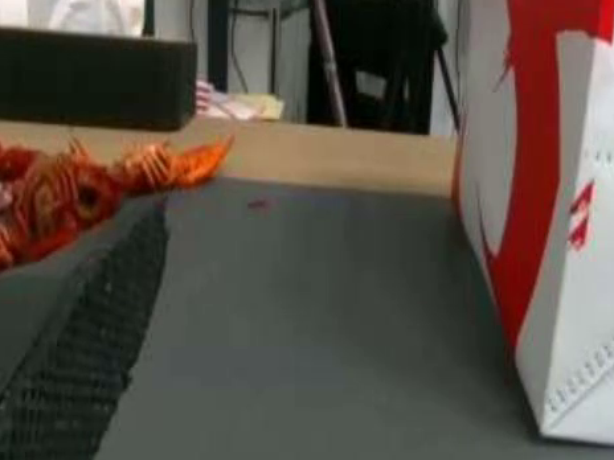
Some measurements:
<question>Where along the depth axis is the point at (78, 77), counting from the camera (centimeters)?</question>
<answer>74.2 centimeters</answer>
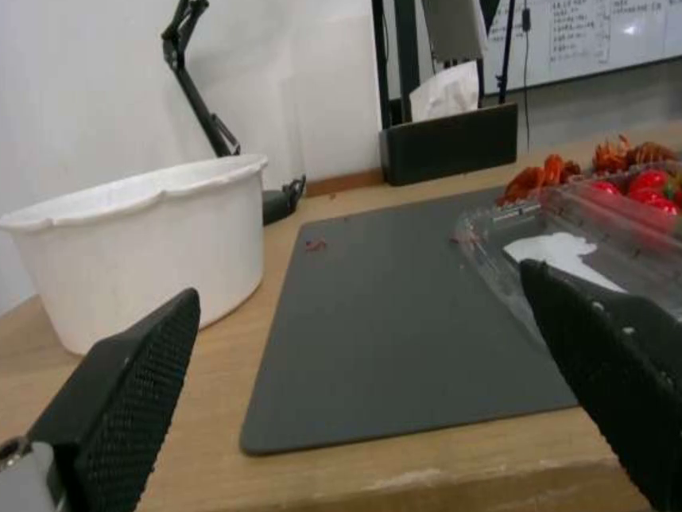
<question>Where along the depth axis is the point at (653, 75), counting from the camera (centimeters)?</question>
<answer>271.5 centimeters</answer>
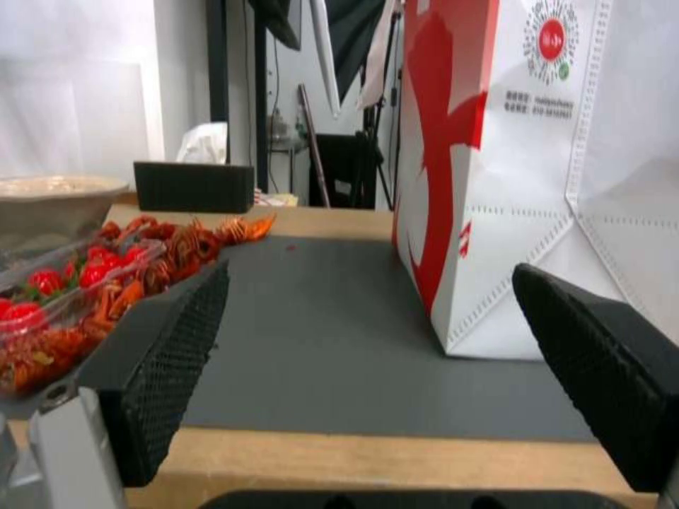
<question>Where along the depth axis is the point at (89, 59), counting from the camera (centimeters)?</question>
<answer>77.3 centimeters</answer>
